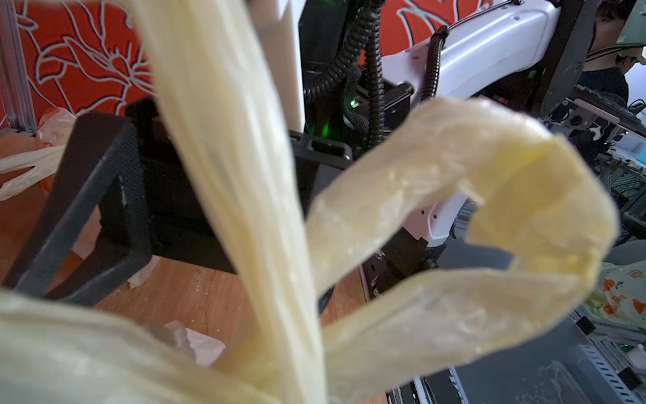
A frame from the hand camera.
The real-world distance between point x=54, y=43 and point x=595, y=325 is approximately 48 inches.
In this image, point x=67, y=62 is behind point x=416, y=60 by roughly 13 inches.
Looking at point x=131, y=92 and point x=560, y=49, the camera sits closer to point x=560, y=49.
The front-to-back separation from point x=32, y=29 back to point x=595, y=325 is 4 inches.
